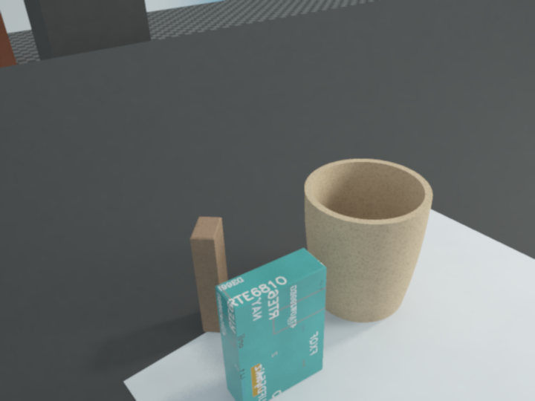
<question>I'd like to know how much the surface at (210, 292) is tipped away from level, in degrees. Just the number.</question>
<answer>90</answer>
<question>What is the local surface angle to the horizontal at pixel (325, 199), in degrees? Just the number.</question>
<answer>87</answer>
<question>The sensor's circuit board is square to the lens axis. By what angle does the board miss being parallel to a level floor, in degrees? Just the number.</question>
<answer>58</answer>
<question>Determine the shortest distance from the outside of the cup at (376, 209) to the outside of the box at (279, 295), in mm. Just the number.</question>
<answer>29</answer>
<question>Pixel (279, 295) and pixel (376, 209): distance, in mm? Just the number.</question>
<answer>144</answer>
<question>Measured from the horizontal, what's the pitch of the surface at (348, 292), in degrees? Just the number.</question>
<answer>83</answer>
